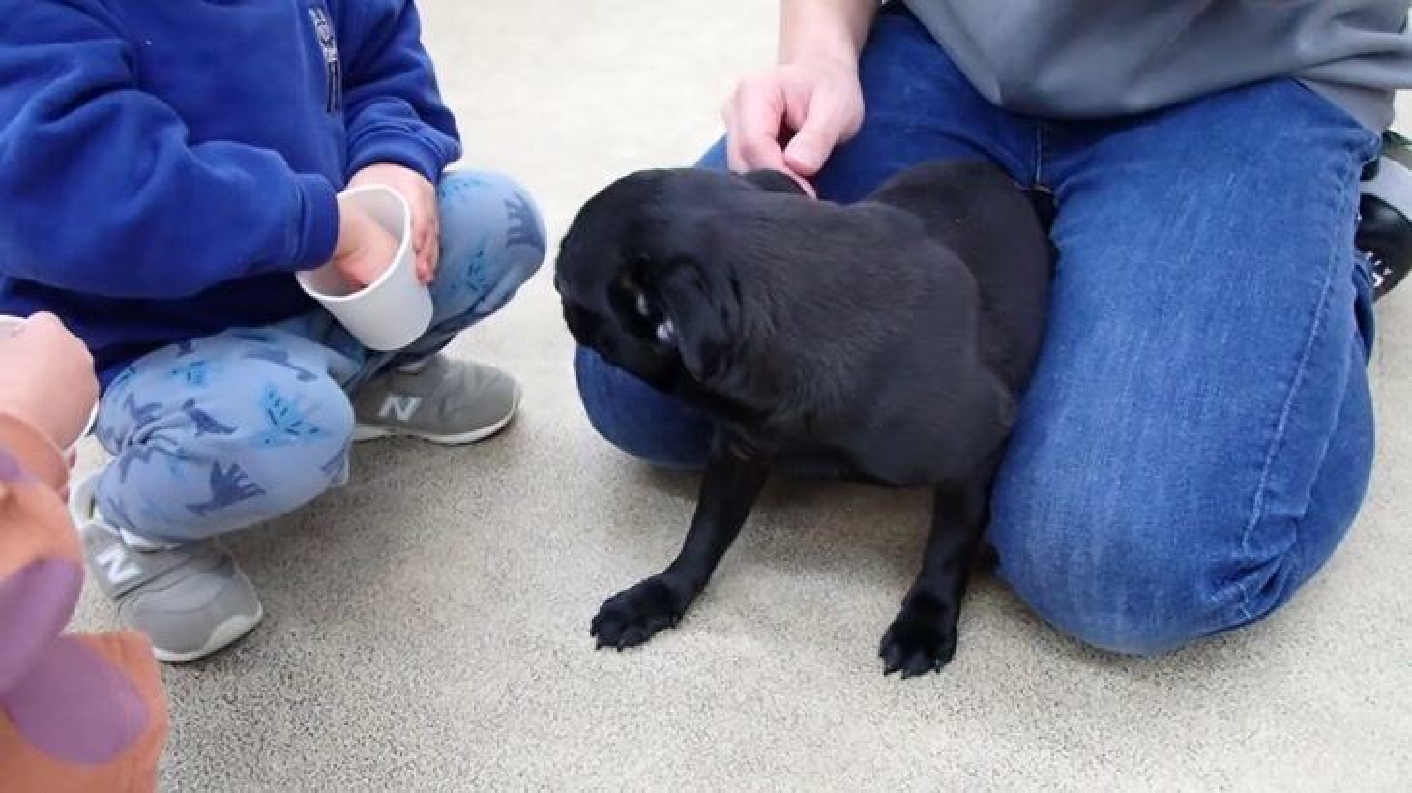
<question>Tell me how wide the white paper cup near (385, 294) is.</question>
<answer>My estimate is 0.07 metres.</answer>
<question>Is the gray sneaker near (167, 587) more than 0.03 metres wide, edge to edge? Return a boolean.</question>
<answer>True</answer>
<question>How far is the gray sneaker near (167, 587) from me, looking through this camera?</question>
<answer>It's about 1.30 metres away.</answer>
